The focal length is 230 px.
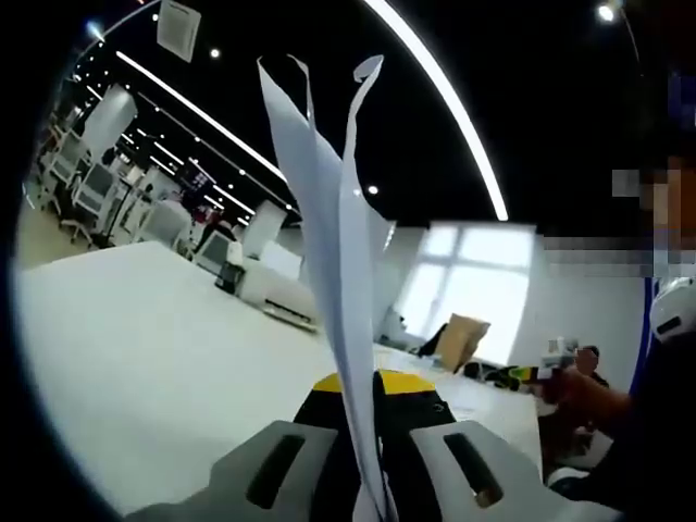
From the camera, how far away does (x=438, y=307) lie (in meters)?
2.824

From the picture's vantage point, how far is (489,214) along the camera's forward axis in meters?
3.009

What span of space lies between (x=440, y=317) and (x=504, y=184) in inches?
74.88

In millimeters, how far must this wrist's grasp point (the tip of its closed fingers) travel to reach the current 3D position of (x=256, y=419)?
137

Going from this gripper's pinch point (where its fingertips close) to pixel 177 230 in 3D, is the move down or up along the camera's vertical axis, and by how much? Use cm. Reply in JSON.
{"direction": "up", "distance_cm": 35.2}

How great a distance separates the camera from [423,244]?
3.511 meters

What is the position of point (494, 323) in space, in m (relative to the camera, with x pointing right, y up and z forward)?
(1.444, -0.699, 2.271)

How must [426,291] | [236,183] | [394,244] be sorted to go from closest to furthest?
1. [426,291]
2. [394,244]
3. [236,183]

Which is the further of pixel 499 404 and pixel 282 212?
pixel 282 212

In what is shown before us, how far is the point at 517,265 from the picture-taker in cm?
240.4

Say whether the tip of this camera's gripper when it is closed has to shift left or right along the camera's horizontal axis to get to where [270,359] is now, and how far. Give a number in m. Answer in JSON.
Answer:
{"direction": "left", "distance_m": 0.160}

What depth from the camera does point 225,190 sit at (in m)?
4.874

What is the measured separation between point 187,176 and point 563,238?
481.4cm

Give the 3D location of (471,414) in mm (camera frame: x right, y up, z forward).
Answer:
(249, -367, 420)

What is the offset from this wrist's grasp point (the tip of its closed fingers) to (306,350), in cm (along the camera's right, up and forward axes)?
(-14.7, -16.4, 38.8)

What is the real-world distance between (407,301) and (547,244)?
2.099m

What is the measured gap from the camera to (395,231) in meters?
4.050

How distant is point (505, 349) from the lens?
6.698ft

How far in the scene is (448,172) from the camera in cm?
281.0

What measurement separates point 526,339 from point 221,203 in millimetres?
6631

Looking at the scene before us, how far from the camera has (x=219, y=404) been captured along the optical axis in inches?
5.55

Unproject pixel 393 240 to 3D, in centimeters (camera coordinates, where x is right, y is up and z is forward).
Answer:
(43.9, 37.1, 395.5)

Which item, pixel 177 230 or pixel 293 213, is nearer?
pixel 177 230

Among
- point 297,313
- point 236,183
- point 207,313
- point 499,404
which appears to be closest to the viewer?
point 207,313

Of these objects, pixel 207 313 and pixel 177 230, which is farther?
pixel 177 230

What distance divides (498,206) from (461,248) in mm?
926

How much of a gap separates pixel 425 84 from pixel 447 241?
220.8 cm
